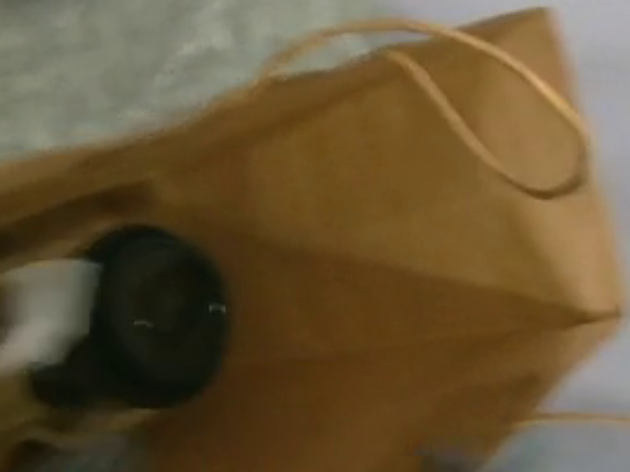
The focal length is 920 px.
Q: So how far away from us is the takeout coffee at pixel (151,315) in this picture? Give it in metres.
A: About 0.422 m.
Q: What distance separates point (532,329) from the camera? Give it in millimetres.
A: About 372 mm.
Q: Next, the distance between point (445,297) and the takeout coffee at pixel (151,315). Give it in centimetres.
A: About 13.4 cm.
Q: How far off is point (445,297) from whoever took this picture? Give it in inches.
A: About 16.1 in.
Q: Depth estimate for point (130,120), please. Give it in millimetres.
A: About 589 mm.
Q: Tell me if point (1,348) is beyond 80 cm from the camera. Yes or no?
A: No.
